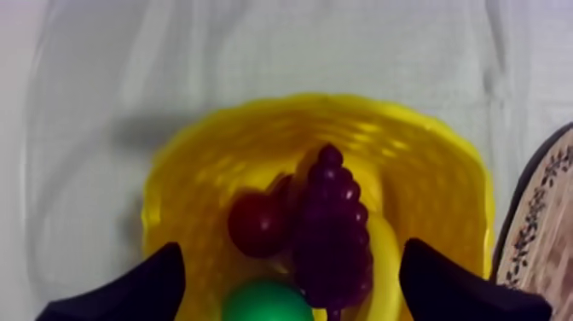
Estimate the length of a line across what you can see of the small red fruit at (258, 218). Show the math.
Actual size ≈ 4.6 cm
Edges: (228, 223), (294, 214)
Apparent size = √((294 - 228)² + (223 - 214)²) = 67 px
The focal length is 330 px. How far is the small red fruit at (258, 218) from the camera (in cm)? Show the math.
Distance from the camera = focal length × actual size / apparent size = 330 × 4.6 / 67 = 22.7 cm
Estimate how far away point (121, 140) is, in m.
0.291
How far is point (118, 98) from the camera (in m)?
0.294
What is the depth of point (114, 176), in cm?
29.1
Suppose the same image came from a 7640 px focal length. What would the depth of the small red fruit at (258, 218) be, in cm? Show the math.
Distance from the camera = focal length × actual size / apparent size = 7640 × 4.6 / 67 = 524.5 cm
